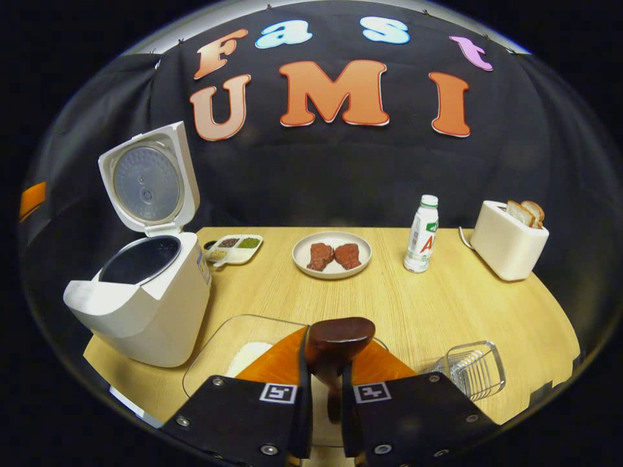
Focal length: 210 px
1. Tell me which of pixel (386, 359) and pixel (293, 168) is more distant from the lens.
Pixel (293, 168)
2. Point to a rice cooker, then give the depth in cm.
(156, 311), 20.1 centimeters
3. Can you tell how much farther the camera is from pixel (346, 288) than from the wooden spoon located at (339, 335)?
About 34.4 centimeters
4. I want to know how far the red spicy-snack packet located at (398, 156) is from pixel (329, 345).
I can't spot any red spicy-snack packet.
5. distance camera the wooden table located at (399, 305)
About 35.8 centimeters
